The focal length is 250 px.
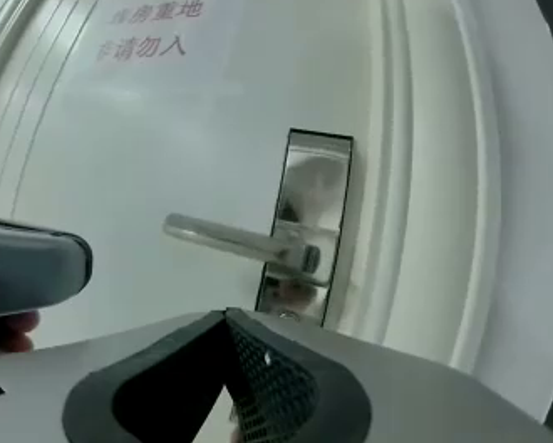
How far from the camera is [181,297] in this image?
0.26m

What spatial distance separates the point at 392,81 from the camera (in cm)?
24.0

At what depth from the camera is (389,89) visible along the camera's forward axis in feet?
0.79

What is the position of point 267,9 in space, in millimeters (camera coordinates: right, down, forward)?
(1, -297, 289)

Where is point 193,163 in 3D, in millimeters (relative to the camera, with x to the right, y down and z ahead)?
(-94, -66, 274)

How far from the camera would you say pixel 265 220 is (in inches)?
10.46

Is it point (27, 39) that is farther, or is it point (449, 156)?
point (27, 39)

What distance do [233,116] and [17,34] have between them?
0.66 metres

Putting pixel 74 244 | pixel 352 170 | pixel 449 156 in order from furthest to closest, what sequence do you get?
pixel 352 170
pixel 449 156
pixel 74 244

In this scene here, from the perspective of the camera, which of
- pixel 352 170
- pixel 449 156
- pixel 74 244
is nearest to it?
pixel 74 244

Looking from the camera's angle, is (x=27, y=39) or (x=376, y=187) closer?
(x=376, y=187)

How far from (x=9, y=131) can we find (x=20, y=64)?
182 millimetres

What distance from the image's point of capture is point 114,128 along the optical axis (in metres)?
0.28

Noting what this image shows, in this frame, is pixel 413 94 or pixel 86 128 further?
pixel 86 128

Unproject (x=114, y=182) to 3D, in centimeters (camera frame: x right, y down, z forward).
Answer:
(-20.4, -4.7, 27.6)

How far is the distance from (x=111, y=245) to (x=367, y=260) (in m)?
0.28

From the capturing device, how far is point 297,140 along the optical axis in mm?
268

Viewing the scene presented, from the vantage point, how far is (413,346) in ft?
0.68

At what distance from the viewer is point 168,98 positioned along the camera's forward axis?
283mm

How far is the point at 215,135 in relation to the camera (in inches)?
10.87

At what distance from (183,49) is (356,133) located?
0.849 ft

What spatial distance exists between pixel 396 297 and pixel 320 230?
0.299 feet

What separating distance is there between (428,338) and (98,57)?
22.14 inches
